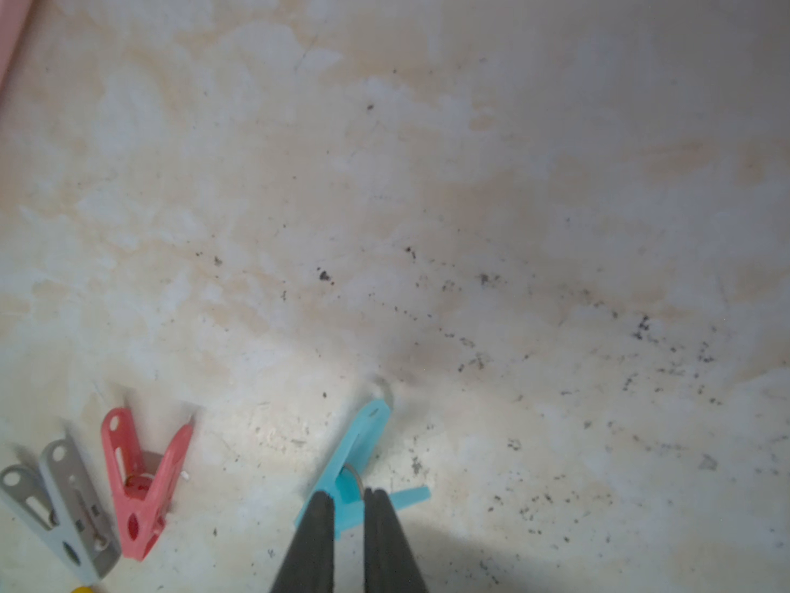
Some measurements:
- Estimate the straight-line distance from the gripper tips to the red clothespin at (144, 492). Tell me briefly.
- Approximately 9.4 centimetres.
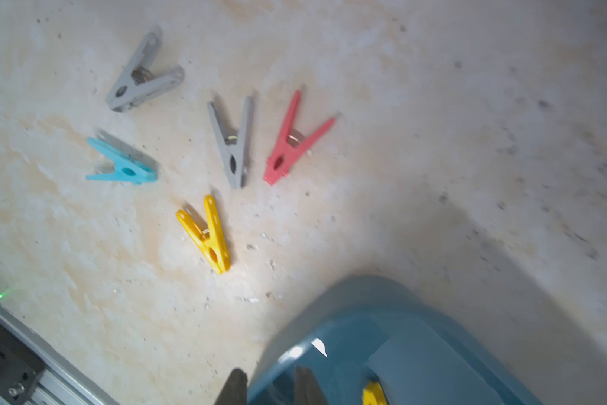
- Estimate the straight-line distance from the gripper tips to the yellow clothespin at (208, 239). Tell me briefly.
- Approximately 11.4 centimetres.
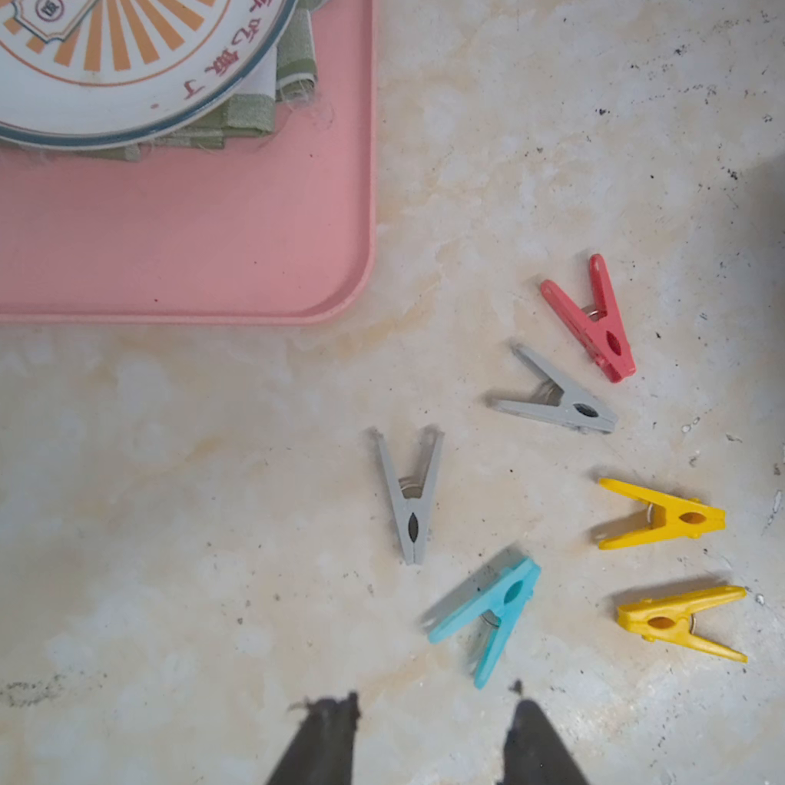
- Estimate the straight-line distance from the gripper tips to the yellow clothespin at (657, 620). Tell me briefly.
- Approximately 17.5 centimetres.
